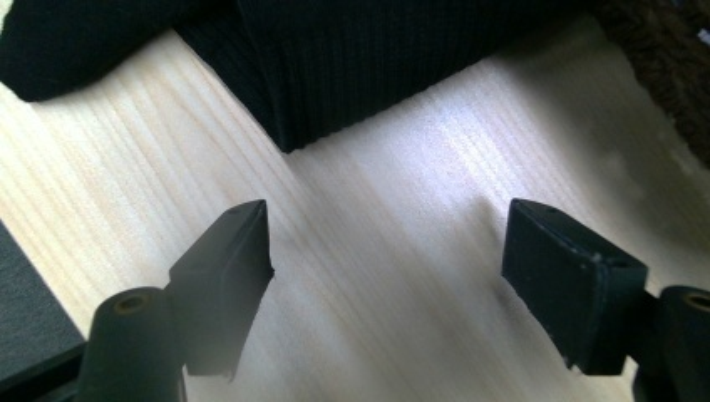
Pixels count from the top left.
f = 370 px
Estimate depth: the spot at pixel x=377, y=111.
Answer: 110 mm.
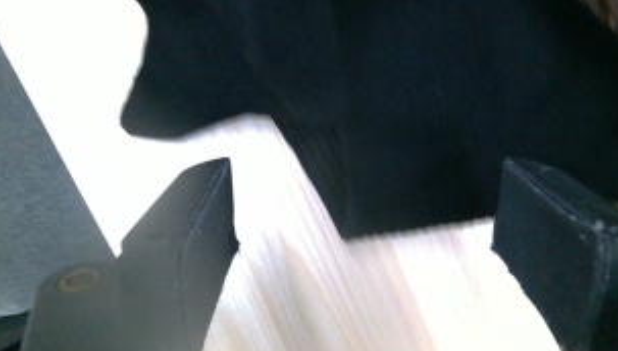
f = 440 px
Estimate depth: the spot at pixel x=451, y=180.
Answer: 153 mm.
